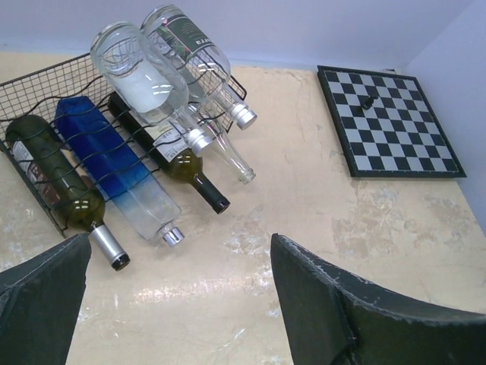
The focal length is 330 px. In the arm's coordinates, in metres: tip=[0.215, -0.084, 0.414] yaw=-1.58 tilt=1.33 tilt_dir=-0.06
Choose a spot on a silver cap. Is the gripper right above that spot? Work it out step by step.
Silver cap: pixel (173, 236)
Spot straight below the gripper: (134, 320)
Gap right in the picture ~ 0.046 m
Gap up in the picture ~ 0.116 m
Picture right, in the arm's axes = (cos(yaw), sin(yaw)) = (cos(-1.58), sin(-1.58)) = (-0.009, -1.000)
Picture up, in the arm's axes = (-sin(yaw), cos(yaw)) = (1.000, -0.009)
Move = gap right * picture right + gap up * picture up = 0.046 * (-0.009, -1.000) + 0.116 * (1.000, -0.009) = (0.116, -0.047) m
Target = tip + move = (0.215, -0.084) + (0.116, -0.047) = (0.331, -0.131) m
Distance to move = sqrt(0.116**2 + (-0.047)**2) = 0.125 m
Lined up (within 0.02 m)? 0.125 >= 0.02, so no
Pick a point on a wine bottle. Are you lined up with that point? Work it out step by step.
Wine bottle: pixel (182, 43)
Spot straight below the gripper: (134, 320)
Gap right in the picture ~ 0.031 m
Gap up in the picture ~ 0.380 m
Picture right, in the arm's axes = (cos(yaw), sin(yaw)) = (cos(-1.58), sin(-1.58)) = (-0.009, -1.000)
Picture up, in the arm's axes = (-sin(yaw), cos(yaw)) = (1.000, -0.009)
Move = gap right * picture right + gap up * picture up = 0.031 * (-0.009, -1.000) + 0.380 * (1.000, -0.009) = (0.380, -0.034) m
Target = tip + move = (0.215, -0.084) + (0.380, -0.034) = (0.595, -0.118) m
Distance to move = sqrt(0.380**2 + (-0.034)**2) = 0.382 m
Lined up (within 0.02 m)? 0.382 >= 0.02, so no
